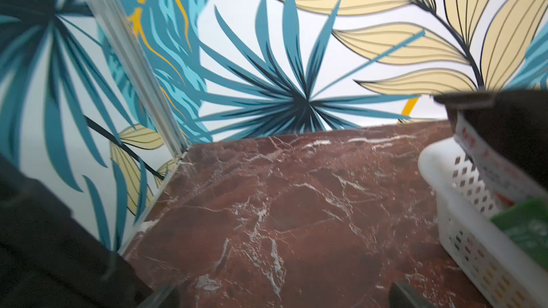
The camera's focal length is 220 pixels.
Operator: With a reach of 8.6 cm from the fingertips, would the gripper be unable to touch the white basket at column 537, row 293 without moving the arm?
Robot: Yes
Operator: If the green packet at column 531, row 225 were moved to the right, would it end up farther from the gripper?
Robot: Yes
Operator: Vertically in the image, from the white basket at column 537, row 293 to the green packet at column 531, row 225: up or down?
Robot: Up
